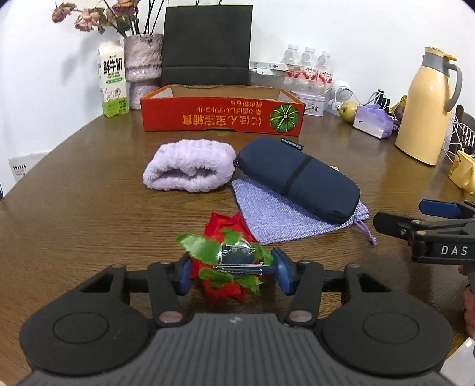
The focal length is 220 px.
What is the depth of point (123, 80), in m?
0.514
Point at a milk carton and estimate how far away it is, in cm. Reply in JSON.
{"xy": [112, 83], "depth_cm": 49.4}
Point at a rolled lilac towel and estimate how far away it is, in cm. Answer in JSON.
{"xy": [188, 169], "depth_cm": 22.2}
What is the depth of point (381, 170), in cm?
33.7
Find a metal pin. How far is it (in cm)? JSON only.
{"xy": [237, 255], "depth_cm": 12.6}
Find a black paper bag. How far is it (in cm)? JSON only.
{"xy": [206, 44], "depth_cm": 50.6}
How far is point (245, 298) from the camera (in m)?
0.144
